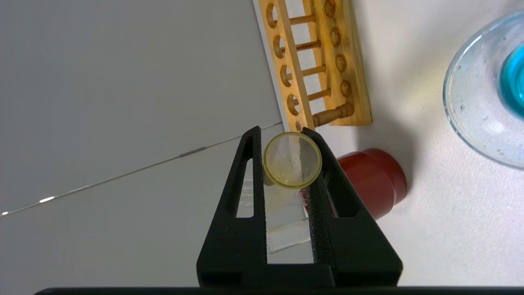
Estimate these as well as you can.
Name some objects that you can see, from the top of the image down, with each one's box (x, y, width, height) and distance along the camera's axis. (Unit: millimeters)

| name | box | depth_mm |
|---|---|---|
| wooden test tube rack | [259, 0, 113, 131] | 309 |
| clear glass bowl | [443, 11, 81, 158] | 183 |
| red container | [338, 149, 69, 71] | 266 |

